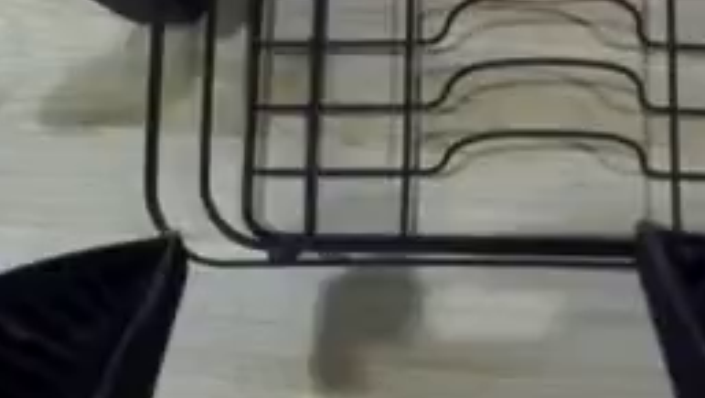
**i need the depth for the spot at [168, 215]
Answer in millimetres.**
Roughly 431 millimetres.

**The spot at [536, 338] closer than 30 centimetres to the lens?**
No.

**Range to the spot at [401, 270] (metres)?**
Roughly 0.421 metres.

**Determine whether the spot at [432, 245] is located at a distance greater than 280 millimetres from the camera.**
Yes.

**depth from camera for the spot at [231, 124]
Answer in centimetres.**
Roughly 43.4 centimetres.

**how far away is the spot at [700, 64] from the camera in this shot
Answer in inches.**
Roughly 16.6 inches.

